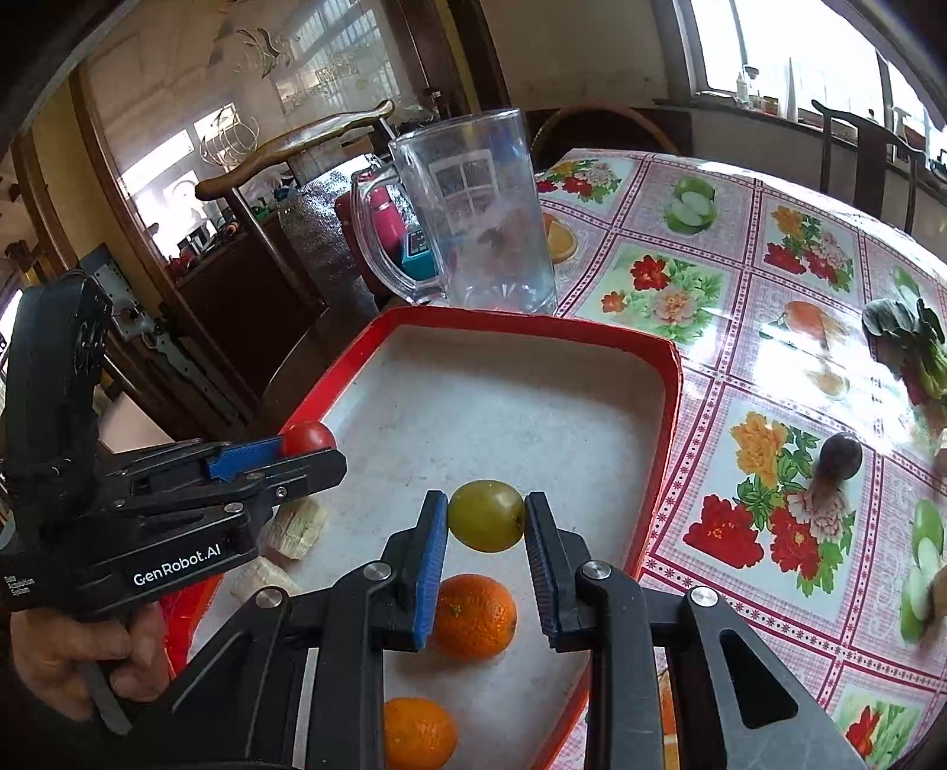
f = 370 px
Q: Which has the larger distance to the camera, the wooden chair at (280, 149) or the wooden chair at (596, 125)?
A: The wooden chair at (596, 125) lies farther out.
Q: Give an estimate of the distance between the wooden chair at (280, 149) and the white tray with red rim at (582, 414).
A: 66.5 cm or so.
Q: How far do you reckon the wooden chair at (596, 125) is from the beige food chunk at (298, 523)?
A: It comes to 172.2 cm.
